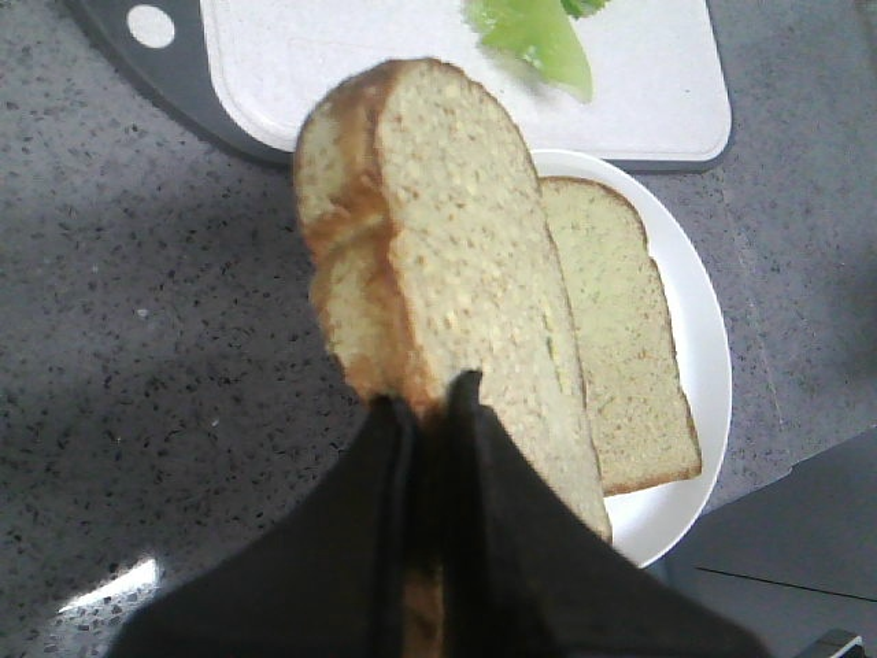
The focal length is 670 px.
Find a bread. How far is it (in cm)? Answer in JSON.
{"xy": [644, 435], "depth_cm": 30.3}
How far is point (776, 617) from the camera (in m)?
1.18
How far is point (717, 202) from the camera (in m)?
0.39
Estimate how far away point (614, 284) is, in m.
0.31
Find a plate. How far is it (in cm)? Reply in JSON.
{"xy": [652, 517], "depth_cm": 30.8}
